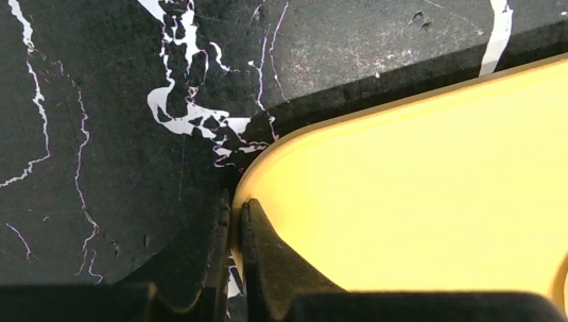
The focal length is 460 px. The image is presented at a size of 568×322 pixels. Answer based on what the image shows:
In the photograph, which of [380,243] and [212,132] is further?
[380,243]

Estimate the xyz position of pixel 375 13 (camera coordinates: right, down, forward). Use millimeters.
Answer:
(26, -42, 131)

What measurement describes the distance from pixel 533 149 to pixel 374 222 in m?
0.06

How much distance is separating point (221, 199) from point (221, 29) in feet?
0.17

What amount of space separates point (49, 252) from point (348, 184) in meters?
0.10

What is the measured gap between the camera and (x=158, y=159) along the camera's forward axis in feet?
0.47

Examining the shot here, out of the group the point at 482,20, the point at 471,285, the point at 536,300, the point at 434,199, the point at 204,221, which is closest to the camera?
the point at 536,300

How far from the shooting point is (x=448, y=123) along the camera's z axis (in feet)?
0.49

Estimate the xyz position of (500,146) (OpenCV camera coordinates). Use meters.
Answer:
(0.070, -0.005, 0.155)

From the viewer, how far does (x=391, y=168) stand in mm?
153

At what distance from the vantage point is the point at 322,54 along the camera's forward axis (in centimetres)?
13.4

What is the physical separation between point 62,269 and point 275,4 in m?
0.12

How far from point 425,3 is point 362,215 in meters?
0.07

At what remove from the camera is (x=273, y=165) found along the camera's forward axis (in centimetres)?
14.5

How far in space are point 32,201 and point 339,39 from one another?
0.11 meters

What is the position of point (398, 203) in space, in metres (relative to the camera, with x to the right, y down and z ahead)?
(0.038, 0.014, 0.160)

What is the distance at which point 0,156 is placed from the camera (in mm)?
135

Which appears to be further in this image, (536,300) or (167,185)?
(167,185)

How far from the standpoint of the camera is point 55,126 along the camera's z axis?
0.436 ft

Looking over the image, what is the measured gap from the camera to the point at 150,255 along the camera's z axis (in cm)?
15.9

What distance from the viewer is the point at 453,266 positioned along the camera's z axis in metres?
0.18

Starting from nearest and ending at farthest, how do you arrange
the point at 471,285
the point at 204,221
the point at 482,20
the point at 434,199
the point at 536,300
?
the point at 536,300 → the point at 204,221 → the point at 482,20 → the point at 434,199 → the point at 471,285
